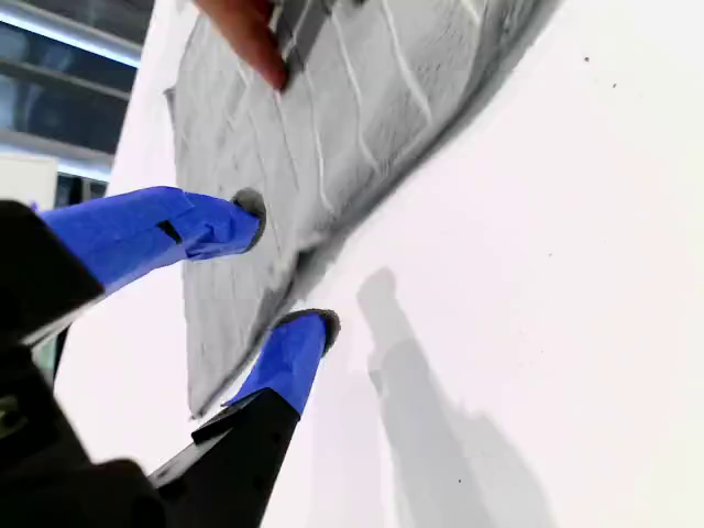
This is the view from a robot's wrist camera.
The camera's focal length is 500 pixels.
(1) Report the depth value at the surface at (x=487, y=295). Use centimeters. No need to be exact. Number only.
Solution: 12
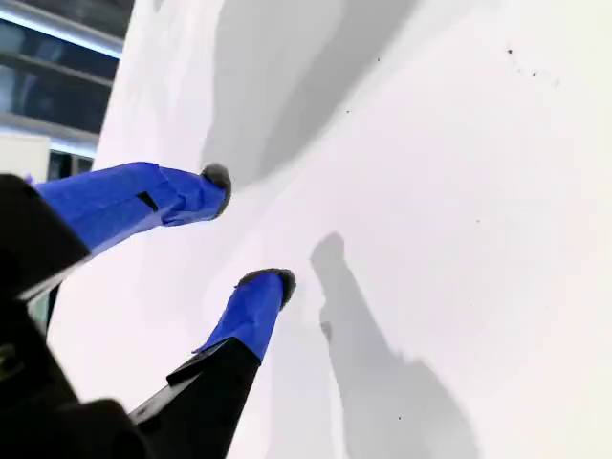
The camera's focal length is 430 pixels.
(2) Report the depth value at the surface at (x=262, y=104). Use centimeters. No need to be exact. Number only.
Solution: 22
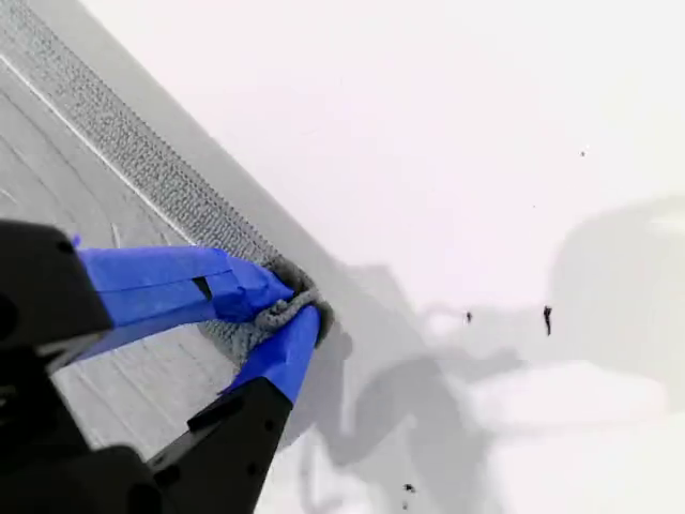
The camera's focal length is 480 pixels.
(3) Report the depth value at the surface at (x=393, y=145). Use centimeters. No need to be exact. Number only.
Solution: 15
